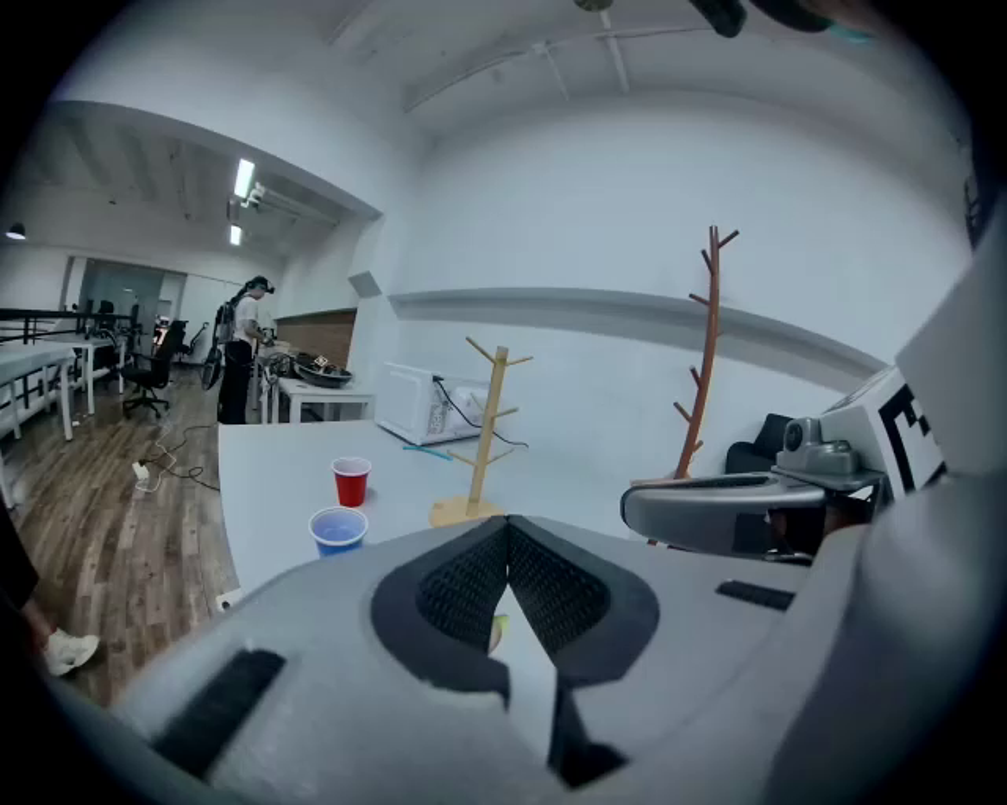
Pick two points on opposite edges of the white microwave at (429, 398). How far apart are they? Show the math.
True span ≈ 23.6 cm
Endpoints: (420, 444), (435, 373)
Span in the image = √((435 - 420)² + (444 - 373)²) = 73 px
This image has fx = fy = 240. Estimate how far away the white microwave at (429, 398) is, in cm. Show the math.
Distance = focal length · true span / span in the image = 240 · 23.6 / 73 = 77.6 cm
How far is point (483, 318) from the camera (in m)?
1.368
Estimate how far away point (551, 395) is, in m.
1.137
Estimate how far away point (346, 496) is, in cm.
37.1
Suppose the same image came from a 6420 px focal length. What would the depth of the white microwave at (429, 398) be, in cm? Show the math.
Distance = focal length · true span / span in the image = 6420 · 23.6 / 73 = 2075.5 cm
